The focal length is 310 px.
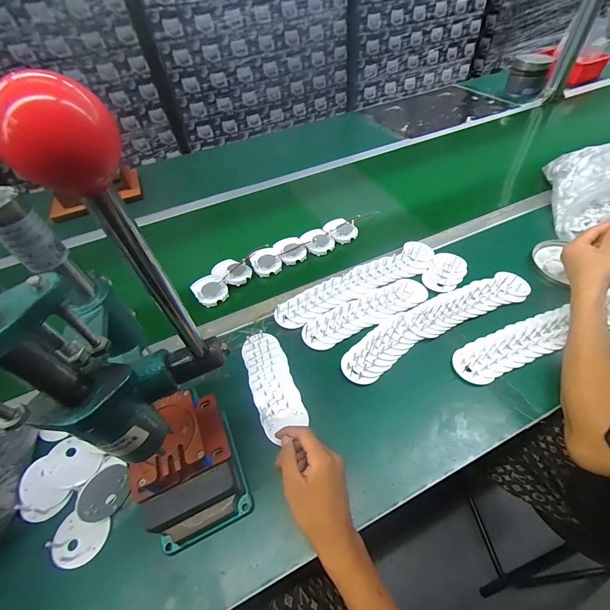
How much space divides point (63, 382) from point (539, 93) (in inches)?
64.29

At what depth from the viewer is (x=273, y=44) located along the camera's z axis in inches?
71.71

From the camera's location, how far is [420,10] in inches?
76.42

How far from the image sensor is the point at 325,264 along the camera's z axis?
72.6 centimetres

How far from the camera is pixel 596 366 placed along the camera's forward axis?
41.6 centimetres

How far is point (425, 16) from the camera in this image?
1.98m

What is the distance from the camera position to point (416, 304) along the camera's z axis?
0.57 m

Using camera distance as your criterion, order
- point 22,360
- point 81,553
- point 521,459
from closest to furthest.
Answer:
point 22,360, point 81,553, point 521,459

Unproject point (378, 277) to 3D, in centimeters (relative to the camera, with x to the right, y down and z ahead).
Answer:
(14.2, -5.3, 61.2)

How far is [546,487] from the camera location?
59.4 cm

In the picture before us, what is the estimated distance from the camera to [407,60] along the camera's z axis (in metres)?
2.12

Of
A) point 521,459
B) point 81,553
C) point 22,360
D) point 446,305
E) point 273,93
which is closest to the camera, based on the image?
point 22,360

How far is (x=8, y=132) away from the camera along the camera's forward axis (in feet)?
0.34

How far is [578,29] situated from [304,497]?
1522 mm

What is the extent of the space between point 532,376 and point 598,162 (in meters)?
0.55

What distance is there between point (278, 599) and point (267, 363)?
33.0cm

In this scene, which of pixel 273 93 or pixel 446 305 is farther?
pixel 273 93

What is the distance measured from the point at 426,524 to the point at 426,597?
0.578 ft

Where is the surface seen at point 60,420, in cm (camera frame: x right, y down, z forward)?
(-15.4, 7.2, 19.8)

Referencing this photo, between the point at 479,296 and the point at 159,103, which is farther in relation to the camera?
the point at 159,103

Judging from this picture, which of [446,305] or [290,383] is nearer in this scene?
[290,383]

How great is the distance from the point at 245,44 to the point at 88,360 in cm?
212.4

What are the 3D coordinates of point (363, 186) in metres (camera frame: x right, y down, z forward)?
(0.173, -0.352, 0.929)
